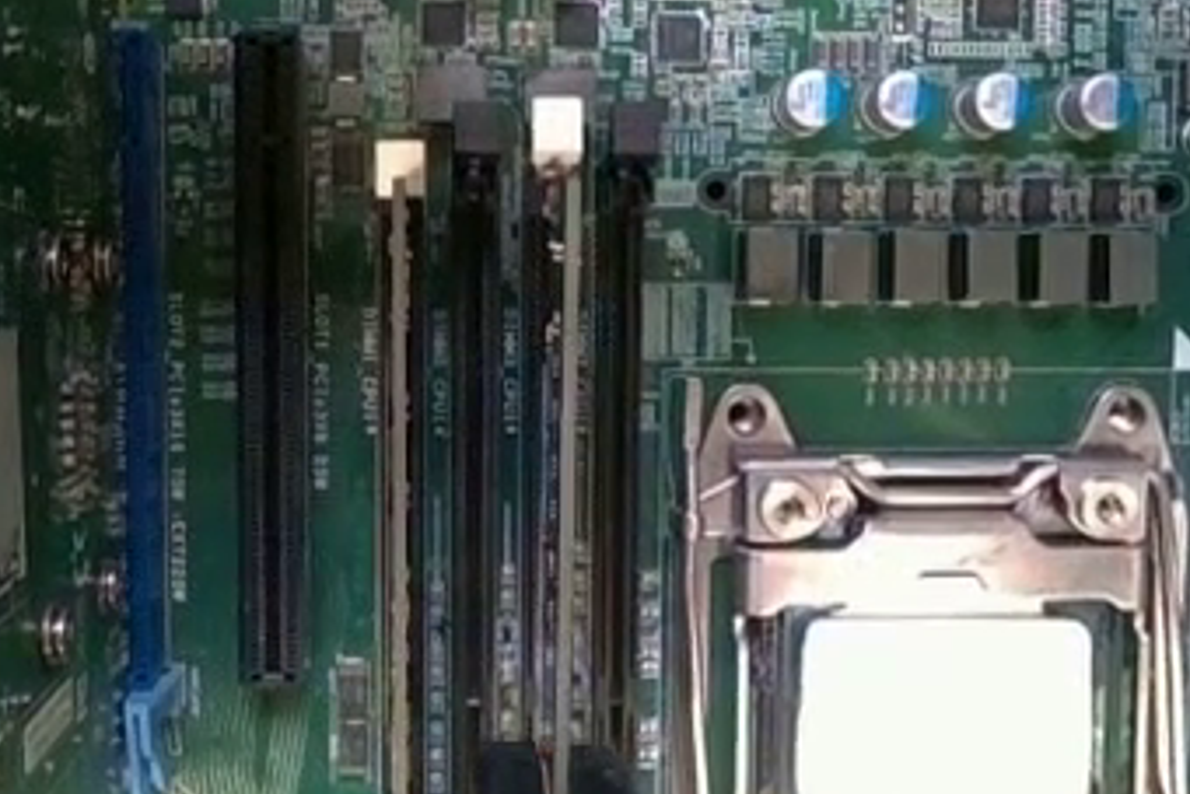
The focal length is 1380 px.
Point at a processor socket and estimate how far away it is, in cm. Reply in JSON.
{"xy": [939, 701], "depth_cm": 19.4}
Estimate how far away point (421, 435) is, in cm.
19.5
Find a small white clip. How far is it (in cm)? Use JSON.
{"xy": [554, 138], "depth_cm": 17.7}
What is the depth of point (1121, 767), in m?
0.200
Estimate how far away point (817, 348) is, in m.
0.198
